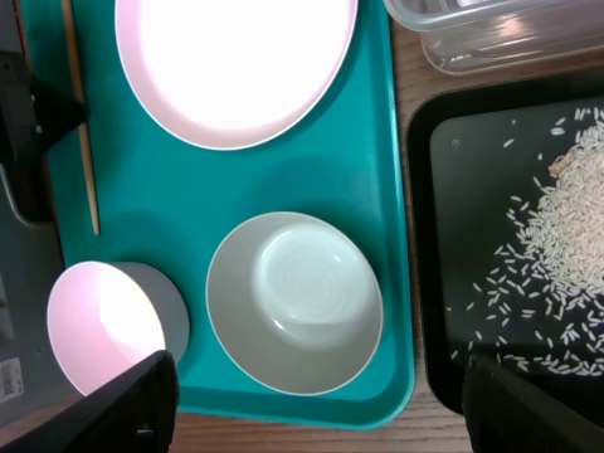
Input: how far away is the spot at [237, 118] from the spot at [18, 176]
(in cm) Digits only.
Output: 22.4
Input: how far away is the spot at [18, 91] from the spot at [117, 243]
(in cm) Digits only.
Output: 15.1
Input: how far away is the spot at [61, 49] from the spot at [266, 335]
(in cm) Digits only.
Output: 30.1
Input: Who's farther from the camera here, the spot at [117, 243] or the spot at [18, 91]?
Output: spot at [117, 243]
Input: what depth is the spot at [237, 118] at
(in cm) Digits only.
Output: 30.0
